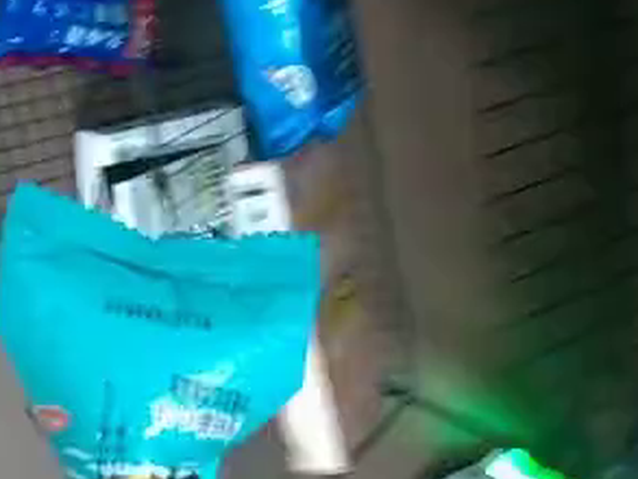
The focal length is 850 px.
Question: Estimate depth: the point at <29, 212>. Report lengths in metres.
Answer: 0.138 m

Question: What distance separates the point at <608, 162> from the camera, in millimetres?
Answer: 786 mm

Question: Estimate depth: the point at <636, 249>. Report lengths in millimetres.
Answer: 826 mm

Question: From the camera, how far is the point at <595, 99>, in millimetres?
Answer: 765 mm

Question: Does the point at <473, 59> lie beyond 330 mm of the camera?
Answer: yes

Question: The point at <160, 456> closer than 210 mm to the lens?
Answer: yes

